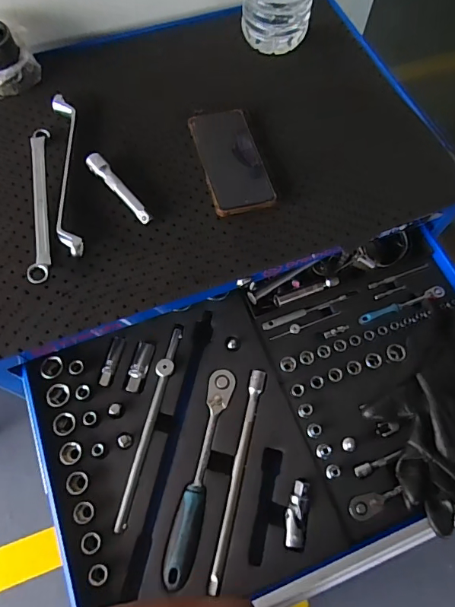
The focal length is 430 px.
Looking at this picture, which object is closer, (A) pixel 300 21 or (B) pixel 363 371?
(B) pixel 363 371

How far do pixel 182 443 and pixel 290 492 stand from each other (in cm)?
13.7

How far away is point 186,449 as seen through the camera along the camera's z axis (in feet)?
1.67

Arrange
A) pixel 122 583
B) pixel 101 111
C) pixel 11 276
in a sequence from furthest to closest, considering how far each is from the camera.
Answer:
1. pixel 101 111
2. pixel 11 276
3. pixel 122 583

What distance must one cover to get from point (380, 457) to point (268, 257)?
273mm

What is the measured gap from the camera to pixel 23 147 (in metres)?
0.58

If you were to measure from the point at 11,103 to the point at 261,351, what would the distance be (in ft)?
1.63

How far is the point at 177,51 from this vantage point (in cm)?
62.5

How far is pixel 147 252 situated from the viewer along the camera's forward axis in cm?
52.4

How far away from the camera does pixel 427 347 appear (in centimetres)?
53.0

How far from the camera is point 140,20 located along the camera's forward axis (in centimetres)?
65.0

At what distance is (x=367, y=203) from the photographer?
1.829ft

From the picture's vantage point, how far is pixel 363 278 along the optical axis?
0.61 m

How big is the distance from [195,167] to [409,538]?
0.51 meters

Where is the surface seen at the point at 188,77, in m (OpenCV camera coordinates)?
(-0.057, -0.329, 0.622)

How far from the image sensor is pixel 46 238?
1.697 ft

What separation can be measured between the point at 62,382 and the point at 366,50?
669 mm

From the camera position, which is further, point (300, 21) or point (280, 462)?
point (300, 21)

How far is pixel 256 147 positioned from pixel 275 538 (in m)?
0.49

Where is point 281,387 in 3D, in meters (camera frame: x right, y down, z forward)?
(0.068, 0.106, 0.540)

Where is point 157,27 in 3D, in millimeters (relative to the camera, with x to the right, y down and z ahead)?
(-103, -409, 634)

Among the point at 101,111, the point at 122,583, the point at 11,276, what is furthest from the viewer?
the point at 101,111
